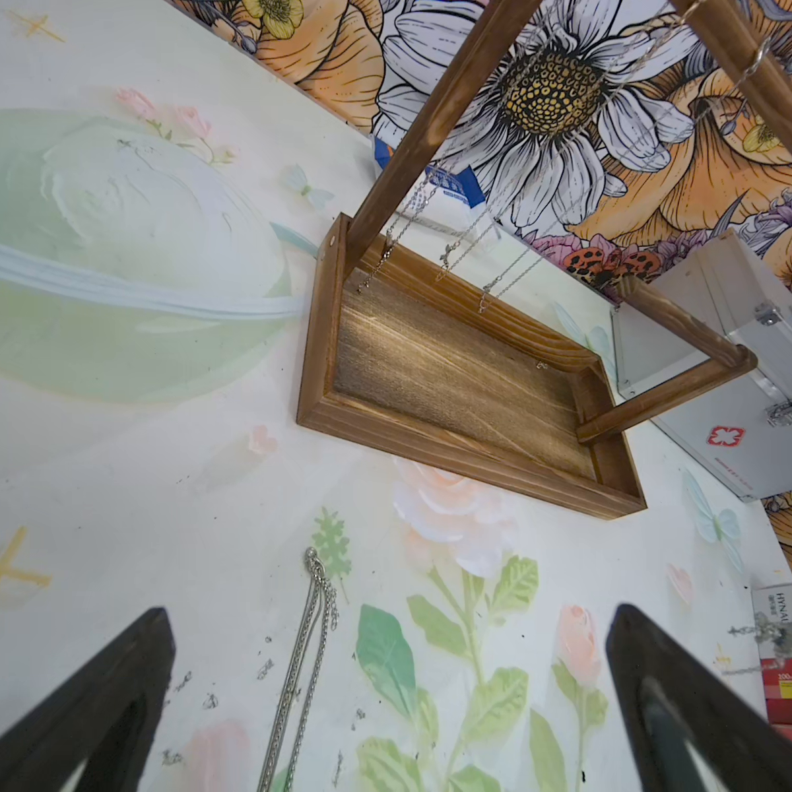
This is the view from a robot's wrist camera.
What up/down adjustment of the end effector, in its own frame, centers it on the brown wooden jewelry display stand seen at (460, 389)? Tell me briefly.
You'd move 3.1 inches down.

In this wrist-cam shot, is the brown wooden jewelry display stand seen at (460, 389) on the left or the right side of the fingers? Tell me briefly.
Looks like right.

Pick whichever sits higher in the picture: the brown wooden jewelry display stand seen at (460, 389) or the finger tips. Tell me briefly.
The brown wooden jewelry display stand seen at (460, 389) is higher in the picture.

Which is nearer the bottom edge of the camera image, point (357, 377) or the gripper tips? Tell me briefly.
The gripper tips are closer to the bottom edge than point (357, 377).

